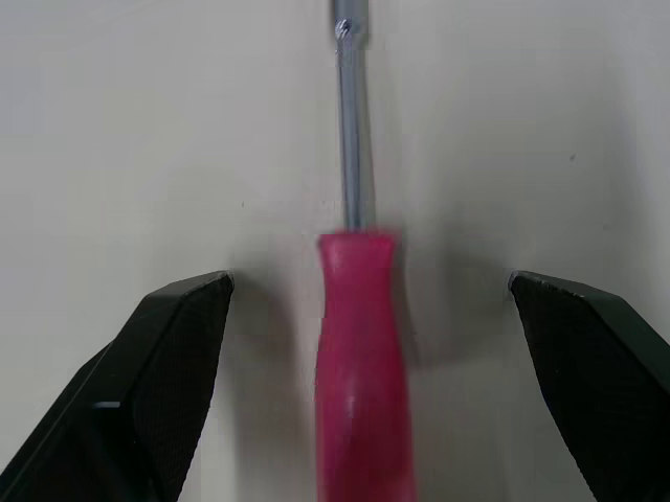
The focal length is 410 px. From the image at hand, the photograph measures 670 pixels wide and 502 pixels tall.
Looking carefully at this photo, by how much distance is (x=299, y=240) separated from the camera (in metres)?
0.102

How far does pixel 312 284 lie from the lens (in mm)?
101

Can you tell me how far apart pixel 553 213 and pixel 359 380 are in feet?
0.207

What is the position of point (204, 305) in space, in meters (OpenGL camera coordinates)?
(-0.026, -0.011, -0.081)

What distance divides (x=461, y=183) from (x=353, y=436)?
0.064 meters

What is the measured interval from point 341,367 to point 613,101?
0.317 feet

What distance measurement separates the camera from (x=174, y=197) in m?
0.104

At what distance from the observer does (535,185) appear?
0.102m

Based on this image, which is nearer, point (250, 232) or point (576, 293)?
point (576, 293)

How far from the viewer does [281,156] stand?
10.4cm

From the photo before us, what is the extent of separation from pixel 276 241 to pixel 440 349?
1.86 inches

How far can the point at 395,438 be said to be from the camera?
3.25 inches

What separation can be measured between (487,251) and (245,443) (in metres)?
0.074

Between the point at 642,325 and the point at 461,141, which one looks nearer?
the point at 642,325

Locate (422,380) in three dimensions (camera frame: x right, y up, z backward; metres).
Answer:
(0.020, -0.030, -0.095)

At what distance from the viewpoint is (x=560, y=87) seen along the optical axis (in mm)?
106

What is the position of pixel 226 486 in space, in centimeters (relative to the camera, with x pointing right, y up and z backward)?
(-2.5, -5.4, -9.3)

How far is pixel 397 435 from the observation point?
3.27 inches

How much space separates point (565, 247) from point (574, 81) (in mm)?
45

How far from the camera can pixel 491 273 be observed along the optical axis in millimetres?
100
